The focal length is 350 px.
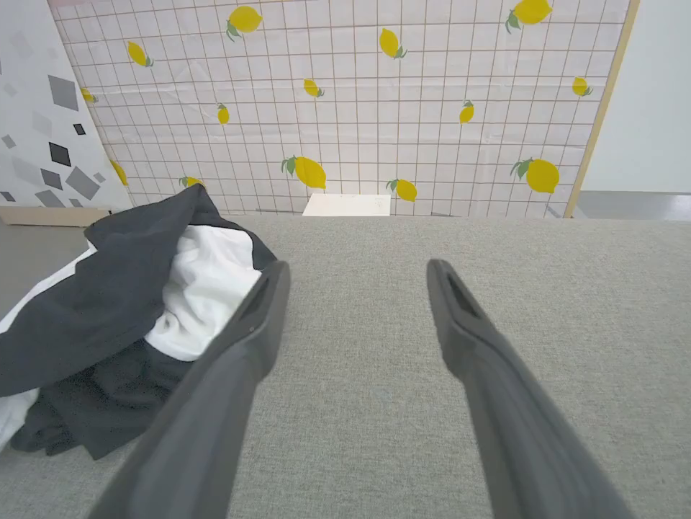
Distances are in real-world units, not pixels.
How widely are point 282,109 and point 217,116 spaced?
0.18m

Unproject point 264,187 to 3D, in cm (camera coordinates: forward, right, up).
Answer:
(100.0, -23.1, 20.6)

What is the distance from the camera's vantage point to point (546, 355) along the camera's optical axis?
25.3 centimetres

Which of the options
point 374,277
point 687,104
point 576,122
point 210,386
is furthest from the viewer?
point 687,104

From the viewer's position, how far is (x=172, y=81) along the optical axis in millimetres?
848

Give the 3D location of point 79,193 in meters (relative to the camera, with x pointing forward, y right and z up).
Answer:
(1.088, -0.842, 0.209)

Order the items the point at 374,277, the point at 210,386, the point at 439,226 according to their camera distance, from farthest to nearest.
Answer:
the point at 439,226 > the point at 374,277 > the point at 210,386

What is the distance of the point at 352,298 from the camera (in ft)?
1.03

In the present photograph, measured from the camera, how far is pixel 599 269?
12.93 inches

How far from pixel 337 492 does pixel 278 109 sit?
848mm

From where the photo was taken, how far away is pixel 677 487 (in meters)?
0.18

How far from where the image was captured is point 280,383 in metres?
0.25

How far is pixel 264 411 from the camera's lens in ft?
0.77

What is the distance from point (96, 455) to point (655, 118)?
1.32m

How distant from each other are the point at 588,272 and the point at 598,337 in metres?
0.09

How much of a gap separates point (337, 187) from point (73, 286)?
792mm

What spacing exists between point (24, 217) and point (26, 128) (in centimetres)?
37.3

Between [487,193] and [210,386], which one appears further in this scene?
[487,193]

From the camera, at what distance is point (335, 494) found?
19.4 centimetres

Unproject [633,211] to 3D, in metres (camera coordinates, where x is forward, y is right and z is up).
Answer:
(1.091, 0.911, 0.152)

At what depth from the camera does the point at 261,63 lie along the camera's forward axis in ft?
2.63

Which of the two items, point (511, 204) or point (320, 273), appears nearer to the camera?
point (320, 273)

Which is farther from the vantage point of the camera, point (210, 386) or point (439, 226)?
point (439, 226)
